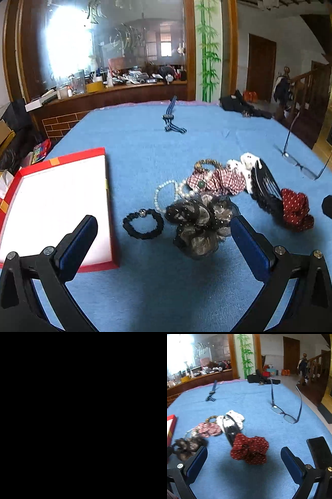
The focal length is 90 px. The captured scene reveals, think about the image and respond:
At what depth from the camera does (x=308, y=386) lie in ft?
7.68

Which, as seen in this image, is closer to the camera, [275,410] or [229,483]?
[229,483]

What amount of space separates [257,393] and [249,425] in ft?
0.82

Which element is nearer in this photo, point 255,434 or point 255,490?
point 255,490

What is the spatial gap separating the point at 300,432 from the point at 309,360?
119.51 inches

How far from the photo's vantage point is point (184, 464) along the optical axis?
0.06m

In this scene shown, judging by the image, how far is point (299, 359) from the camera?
3.47 m

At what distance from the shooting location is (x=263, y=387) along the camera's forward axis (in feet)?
1.89

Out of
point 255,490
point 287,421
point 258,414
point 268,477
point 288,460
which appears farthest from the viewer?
point 258,414

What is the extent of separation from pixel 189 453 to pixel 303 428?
366mm

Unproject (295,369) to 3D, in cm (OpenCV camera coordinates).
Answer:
(242.9, -250.0, 378.9)

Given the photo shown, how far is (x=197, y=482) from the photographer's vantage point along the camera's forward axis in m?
0.15

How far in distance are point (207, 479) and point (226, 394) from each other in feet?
1.48

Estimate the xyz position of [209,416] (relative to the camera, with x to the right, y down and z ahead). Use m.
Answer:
(-0.170, -0.002, 0.357)

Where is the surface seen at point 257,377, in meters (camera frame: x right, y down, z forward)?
(0.068, -0.299, 0.642)

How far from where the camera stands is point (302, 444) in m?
0.23

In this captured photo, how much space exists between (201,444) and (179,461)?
10.7 centimetres

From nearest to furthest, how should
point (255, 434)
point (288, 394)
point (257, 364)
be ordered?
point (255, 434) → point (288, 394) → point (257, 364)

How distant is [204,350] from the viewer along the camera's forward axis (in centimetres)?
73.2

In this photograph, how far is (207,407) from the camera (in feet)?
1.38

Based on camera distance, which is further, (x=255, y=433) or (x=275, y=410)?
(x=275, y=410)

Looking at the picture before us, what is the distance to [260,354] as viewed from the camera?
2.374ft

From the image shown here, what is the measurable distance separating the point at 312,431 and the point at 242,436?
24.9cm
